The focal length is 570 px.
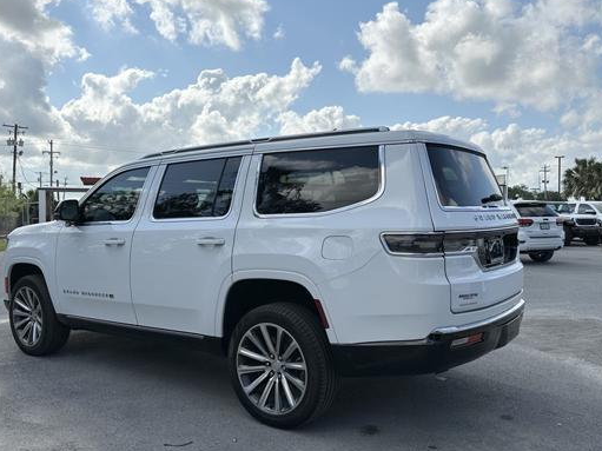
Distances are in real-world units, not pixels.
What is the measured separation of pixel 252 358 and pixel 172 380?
137 centimetres

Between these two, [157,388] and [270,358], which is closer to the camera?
[270,358]

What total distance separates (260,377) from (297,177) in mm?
1464

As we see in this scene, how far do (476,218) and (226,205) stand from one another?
1841 mm

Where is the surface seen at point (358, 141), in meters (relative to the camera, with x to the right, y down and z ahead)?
(0.39, -0.57, 3.91)

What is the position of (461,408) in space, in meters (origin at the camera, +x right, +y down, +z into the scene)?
(1.25, 1.42, 4.46)

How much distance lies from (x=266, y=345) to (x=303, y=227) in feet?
2.97

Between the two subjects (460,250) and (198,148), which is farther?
(198,148)

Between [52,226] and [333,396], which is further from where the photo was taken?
[52,226]

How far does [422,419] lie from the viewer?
4.22 metres

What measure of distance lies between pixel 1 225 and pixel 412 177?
44.6m

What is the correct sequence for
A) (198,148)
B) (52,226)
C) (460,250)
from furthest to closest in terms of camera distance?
(52,226) → (198,148) → (460,250)

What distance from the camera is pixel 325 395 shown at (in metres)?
3.79

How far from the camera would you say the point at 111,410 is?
4.41 m

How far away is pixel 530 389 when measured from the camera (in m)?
4.91

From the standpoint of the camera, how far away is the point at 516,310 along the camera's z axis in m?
4.29

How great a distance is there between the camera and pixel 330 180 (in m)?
3.93

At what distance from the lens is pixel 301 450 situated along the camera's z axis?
3682mm

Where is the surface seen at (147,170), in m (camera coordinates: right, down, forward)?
(-1.38, -0.50, 5.15)

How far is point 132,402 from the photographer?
15.1ft

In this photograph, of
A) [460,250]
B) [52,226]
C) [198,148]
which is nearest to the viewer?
[460,250]

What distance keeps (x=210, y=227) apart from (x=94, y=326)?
71.5 inches

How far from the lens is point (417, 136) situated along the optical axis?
149 inches
